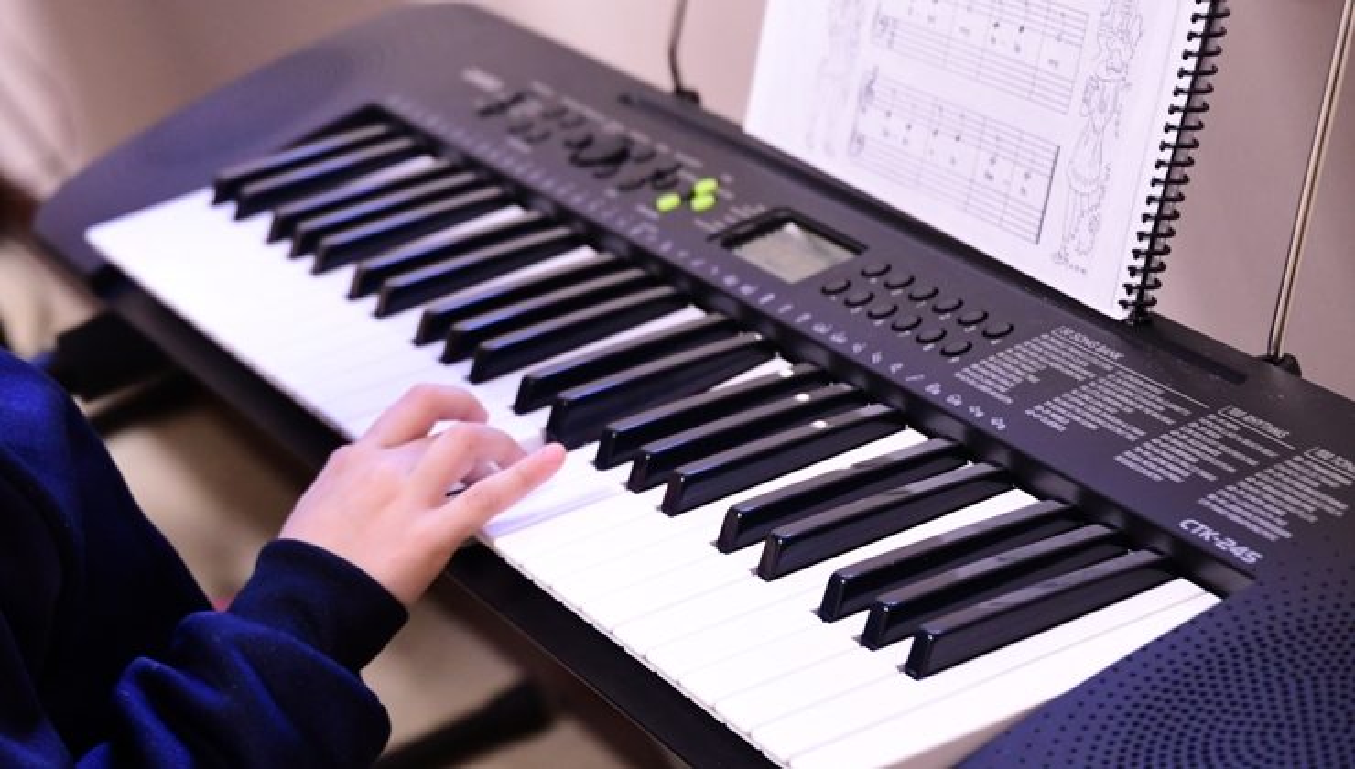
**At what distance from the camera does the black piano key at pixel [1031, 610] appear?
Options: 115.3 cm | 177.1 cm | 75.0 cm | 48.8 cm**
75.0 cm

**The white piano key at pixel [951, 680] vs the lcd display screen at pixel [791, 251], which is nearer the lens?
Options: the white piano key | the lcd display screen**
the white piano key

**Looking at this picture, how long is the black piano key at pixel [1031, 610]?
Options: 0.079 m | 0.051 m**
0.079 m

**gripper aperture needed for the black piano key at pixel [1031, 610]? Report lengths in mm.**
13 mm

